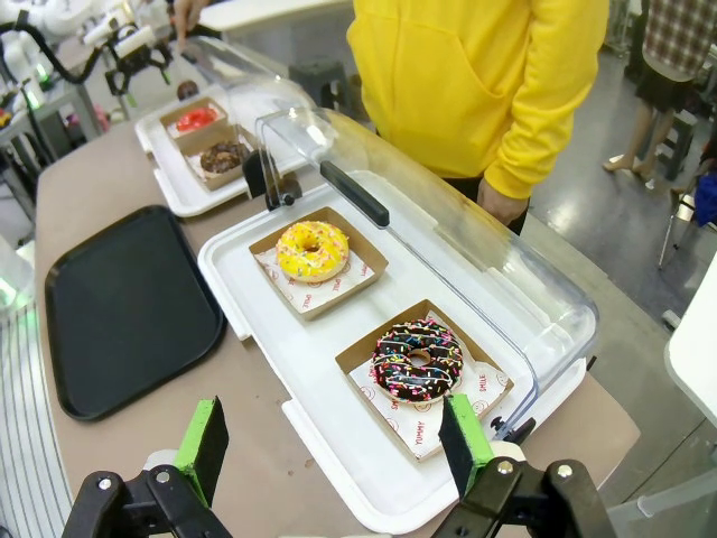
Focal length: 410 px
Under 400 centimetres from the camera, the surface at (680,122)? True or false?
True
Depth-wise, the surface at (167,508) or the surface at (178,354): which comes first? Use a full sentence.
Between the surface at (167,508) and the surface at (178,354), the lens is nearest to the surface at (167,508).
So how far away from us is the surface at (232,277) in this picture in centimetres? Use a full sentence.
The surface at (232,277) has a depth from the camera of 52.7 centimetres.
The surface at (586,266) vs the surface at (372,358), which is nearer the lens? Use a full sentence.
From the camera's viewpoint, the closer of the surface at (586,266) and the surface at (372,358) is the surface at (372,358).
